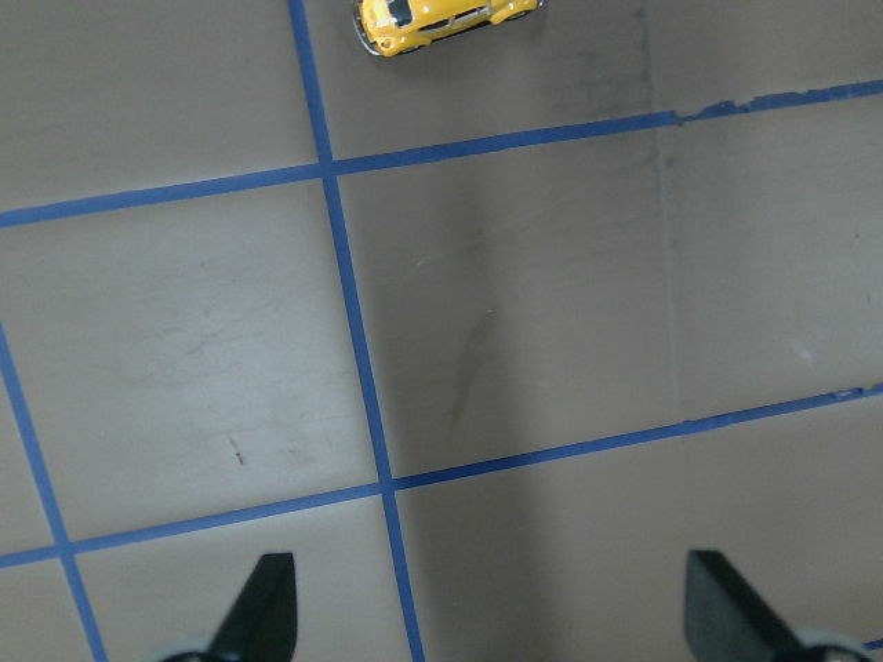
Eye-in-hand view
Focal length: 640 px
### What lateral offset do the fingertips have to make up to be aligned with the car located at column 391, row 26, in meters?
Should be 0.046 m to the left.

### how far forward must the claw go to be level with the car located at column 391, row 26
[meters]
Around 0.262 m to go.

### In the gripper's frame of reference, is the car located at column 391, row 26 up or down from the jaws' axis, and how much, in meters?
Shift 0.223 m up.

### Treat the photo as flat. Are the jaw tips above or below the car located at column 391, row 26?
The jaw tips appear below the car located at column 391, row 26 in the photo.

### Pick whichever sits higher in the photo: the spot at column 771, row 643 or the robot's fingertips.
The robot's fingertips are higher in the photo.

